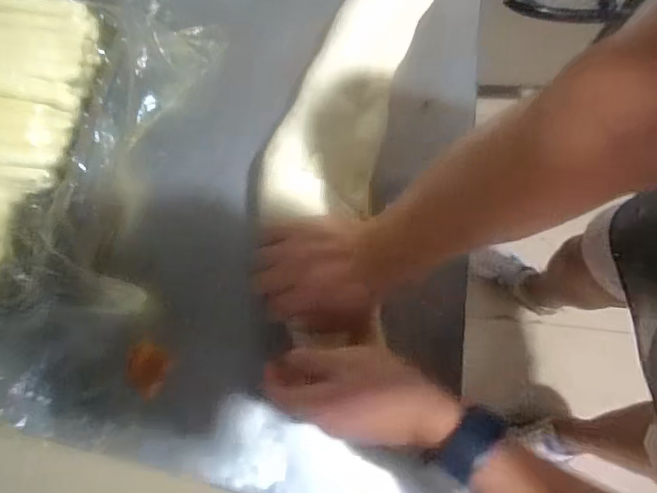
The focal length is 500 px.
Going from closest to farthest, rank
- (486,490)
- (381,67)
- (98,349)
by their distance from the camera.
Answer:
(486,490)
(98,349)
(381,67)

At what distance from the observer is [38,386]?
0.488m

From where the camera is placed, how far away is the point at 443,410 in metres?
0.396

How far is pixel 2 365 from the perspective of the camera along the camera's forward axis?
476mm

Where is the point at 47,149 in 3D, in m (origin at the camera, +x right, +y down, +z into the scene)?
(-0.296, -0.101, 0.475)

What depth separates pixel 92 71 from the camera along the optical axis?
53.1 cm

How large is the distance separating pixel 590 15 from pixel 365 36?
2.456ft

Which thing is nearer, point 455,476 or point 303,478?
point 455,476

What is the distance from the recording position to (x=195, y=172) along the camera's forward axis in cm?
59.8

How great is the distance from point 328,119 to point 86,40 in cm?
29.4

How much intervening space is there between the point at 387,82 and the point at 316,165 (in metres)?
0.146

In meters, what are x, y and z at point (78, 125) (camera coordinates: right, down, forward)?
(-0.275, -0.131, 0.496)

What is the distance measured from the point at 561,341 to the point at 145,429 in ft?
3.608

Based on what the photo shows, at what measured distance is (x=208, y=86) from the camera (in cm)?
60.2

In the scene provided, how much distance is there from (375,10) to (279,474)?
1.767 ft

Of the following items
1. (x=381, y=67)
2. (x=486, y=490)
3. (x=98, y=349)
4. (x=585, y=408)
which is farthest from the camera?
(x=585, y=408)

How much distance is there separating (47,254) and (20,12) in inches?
10.98

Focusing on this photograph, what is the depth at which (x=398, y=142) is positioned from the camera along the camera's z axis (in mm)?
638

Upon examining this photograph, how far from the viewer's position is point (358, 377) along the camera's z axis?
41.5cm

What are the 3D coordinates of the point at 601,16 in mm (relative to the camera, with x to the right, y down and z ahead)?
(572, -497, 1098)

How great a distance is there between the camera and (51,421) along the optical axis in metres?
0.483

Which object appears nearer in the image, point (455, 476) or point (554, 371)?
point (455, 476)

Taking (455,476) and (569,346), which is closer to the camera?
(455,476)
